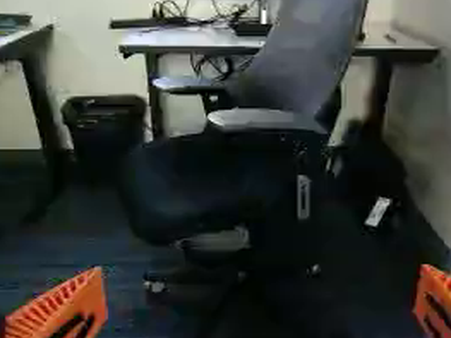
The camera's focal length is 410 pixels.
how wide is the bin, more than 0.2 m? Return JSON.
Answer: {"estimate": true}
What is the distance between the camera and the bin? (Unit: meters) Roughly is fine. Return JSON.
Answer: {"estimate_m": 2.0}
